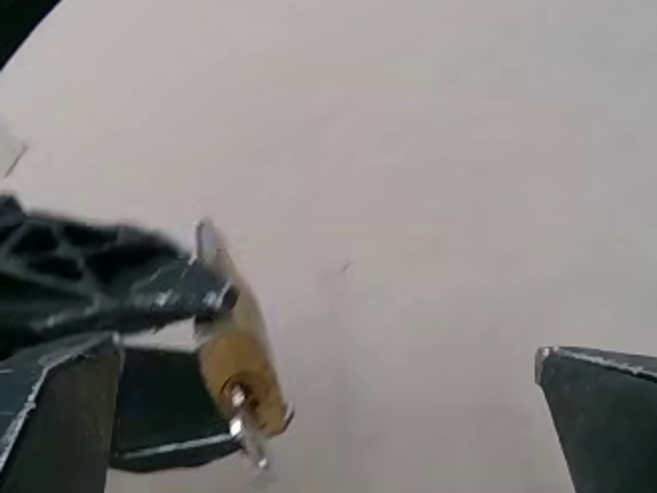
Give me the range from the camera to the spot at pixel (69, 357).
Somewhere near 0.082 m.

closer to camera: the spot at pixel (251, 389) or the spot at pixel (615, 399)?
I'd say the spot at pixel (615, 399).

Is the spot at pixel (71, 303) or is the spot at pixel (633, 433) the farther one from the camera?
The spot at pixel (71, 303) is more distant.

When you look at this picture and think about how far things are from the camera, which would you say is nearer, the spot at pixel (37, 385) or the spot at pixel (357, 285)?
The spot at pixel (37, 385), I think.

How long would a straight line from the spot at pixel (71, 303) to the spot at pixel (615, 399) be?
About 0.079 m, straight-line.

